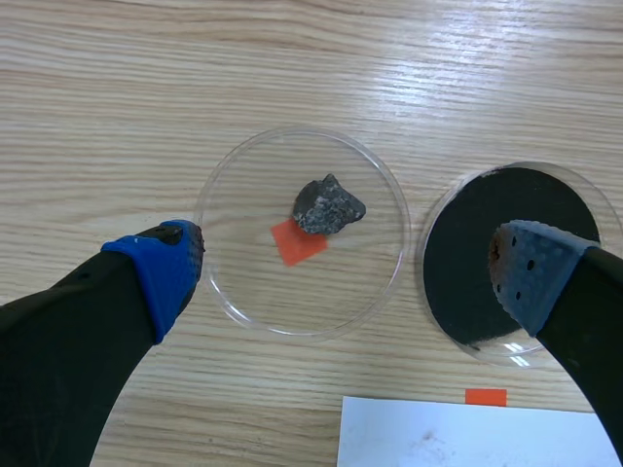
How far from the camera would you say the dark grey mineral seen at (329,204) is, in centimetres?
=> 16.8 centimetres
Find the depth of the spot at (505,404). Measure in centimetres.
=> 18.3 centimetres
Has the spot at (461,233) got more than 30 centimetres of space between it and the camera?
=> No
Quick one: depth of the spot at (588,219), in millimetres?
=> 176 millimetres
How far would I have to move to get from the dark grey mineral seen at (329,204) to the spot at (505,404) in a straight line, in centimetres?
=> 12.8 centimetres
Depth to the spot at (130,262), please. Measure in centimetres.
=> 8.3 centimetres
